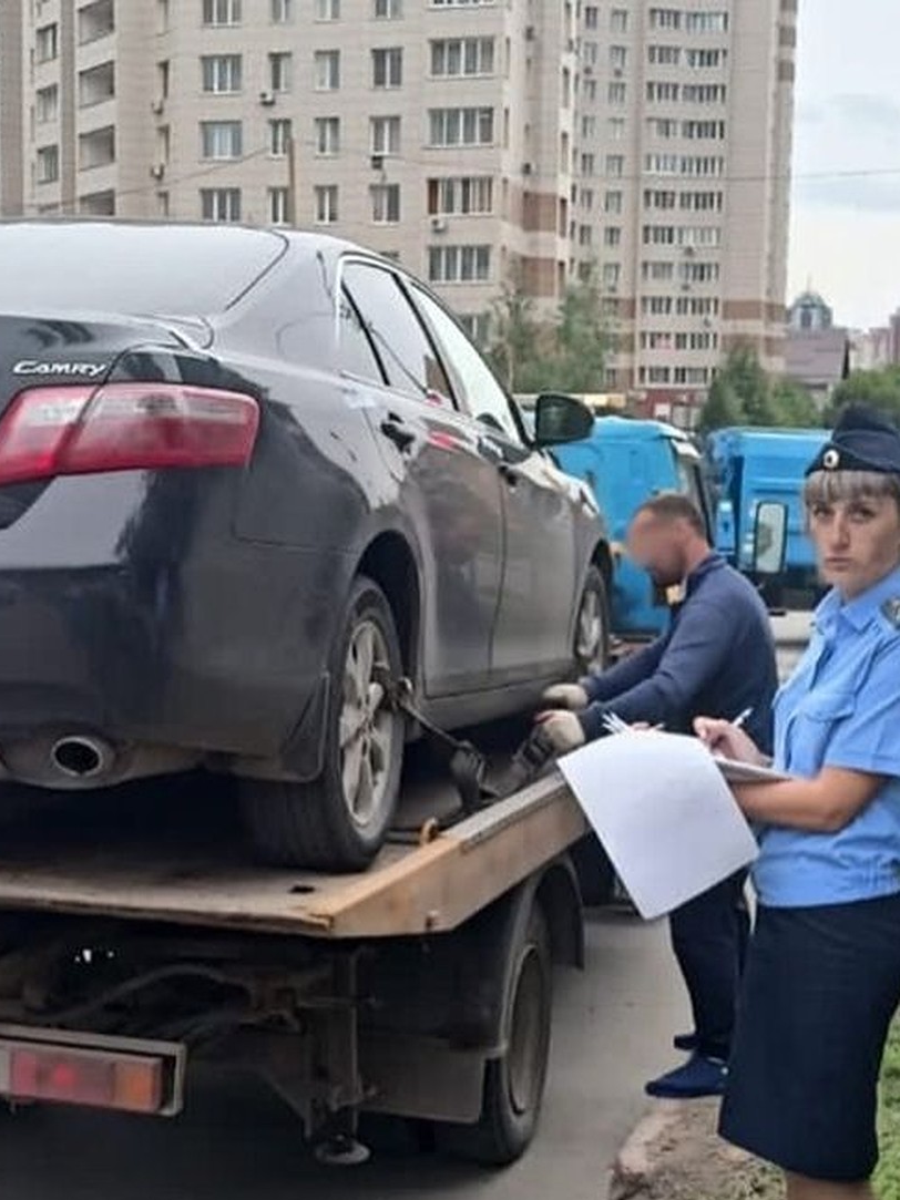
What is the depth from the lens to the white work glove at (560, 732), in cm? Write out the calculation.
Edges: (533, 733), (585, 734)
Actual span across the view ≈ 13.4 cm
Span in pixels = √((585 - 533)² + (734 - 733)²) = 52 px
Focal length ≈ 2100 px
Distance = focal length × actual span / span in pixels = 2100 × 13.4 / 52 = 541.2 cm
